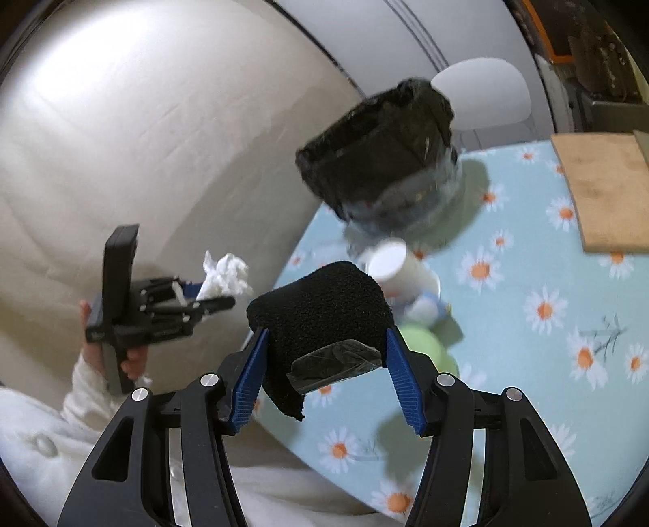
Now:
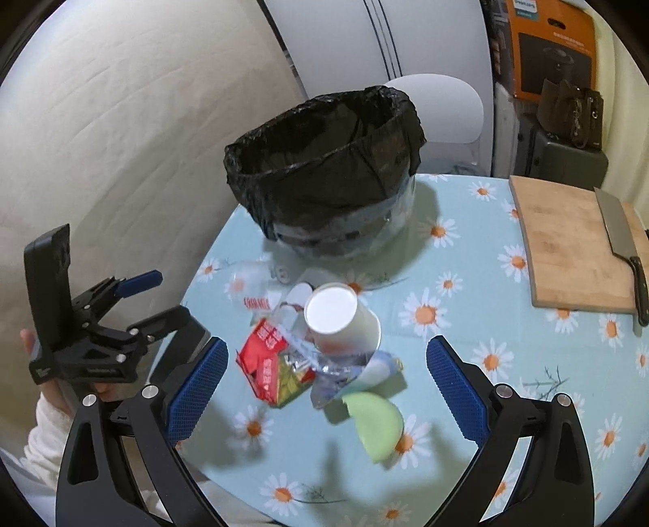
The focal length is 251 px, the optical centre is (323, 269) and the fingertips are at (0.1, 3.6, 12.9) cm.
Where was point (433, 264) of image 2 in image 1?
[486, 226]
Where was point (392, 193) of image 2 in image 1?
[429, 162]
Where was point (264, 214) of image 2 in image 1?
[331, 196]
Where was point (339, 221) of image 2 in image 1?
[389, 192]
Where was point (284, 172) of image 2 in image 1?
[336, 158]
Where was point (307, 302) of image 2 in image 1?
[367, 260]
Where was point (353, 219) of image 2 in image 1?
[400, 189]
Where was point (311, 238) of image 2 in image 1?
[373, 212]
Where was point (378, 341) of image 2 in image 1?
[437, 295]
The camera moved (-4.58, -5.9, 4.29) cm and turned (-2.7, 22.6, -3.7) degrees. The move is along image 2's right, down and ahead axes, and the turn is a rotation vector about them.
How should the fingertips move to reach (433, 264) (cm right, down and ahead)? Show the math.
Match in image 1: (486, 226)
Lens distortion: too large to triangulate
Depth by eye ≈ 31.7 cm
Right of the camera ≈ 14.9 cm
Down from the camera ≈ -0.6 cm
From the fingertips = (right, down, depth) − fingertips = (14.9, -0.6, 31.7) − (0.1, 3.6, 12.9) = (14.8, -4.2, 18.8) cm
Between the fingers? no
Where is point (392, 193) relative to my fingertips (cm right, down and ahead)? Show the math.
Match in image 1: (429, 162)
Lens distortion: too large to triangulate
Depth by eye ≈ 25.9 cm
Right of the camera ≈ 7.6 cm
Down from the camera ≈ -8.4 cm
From the fingertips = (right, down, depth) − fingertips = (7.6, -8.4, 25.9) − (0.1, 3.6, 12.9) = (7.5, -12.0, 13.0) cm
Between the fingers? no
